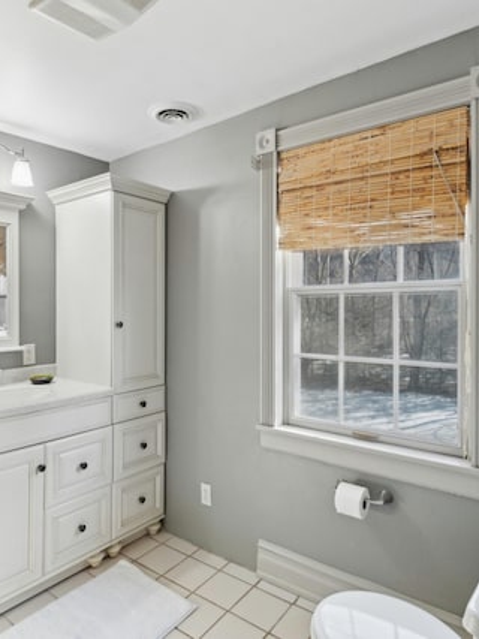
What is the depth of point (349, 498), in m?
1.808
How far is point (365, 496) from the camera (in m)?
1.795
